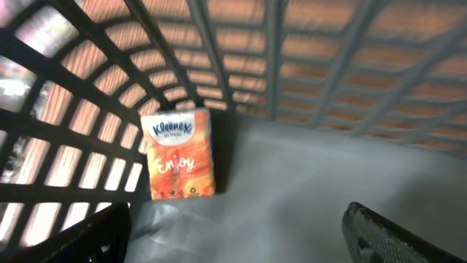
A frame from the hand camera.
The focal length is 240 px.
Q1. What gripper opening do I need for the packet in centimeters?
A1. 5.3 centimetres

